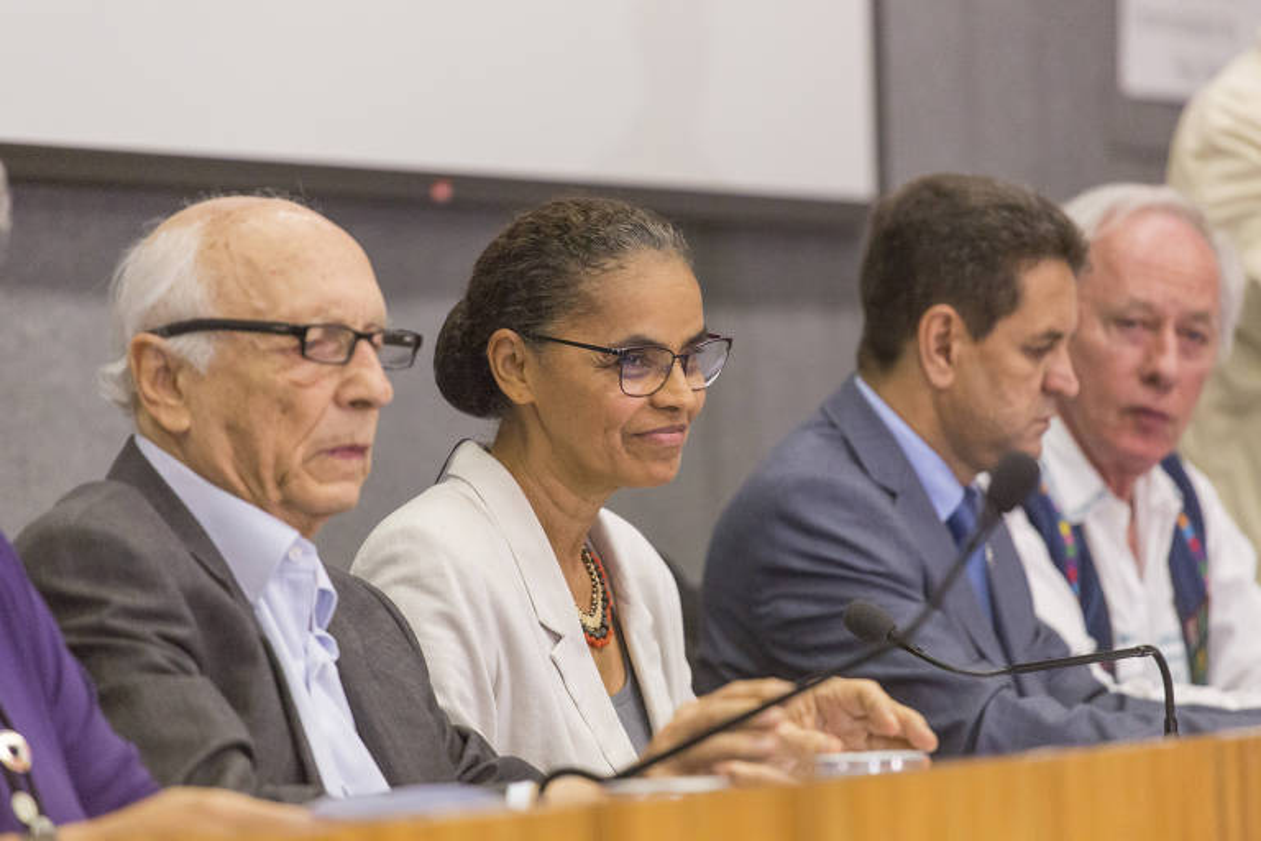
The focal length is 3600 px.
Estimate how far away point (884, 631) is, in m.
4.285
